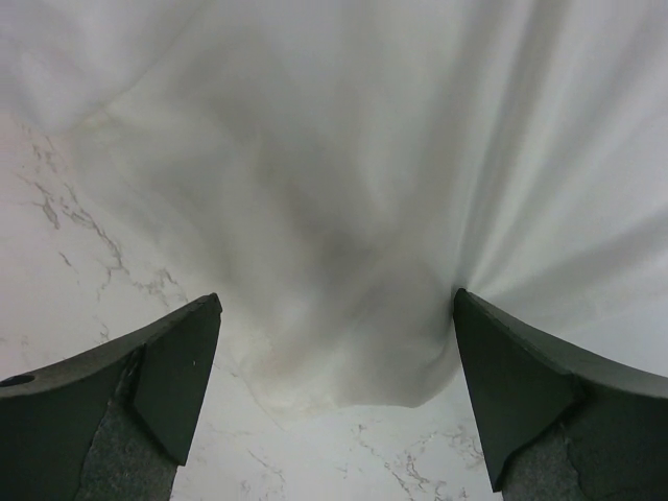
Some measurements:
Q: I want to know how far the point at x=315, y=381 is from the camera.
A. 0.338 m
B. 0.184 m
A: B.
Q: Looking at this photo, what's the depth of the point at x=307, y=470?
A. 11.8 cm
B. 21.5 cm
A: B.
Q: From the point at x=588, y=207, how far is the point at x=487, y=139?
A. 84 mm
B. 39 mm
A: B.
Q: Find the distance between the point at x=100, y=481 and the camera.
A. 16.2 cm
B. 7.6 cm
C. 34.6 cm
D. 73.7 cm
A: B.
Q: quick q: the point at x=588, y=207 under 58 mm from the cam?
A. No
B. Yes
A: A.
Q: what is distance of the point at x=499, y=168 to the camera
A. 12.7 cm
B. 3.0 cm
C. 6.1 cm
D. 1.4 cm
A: A.
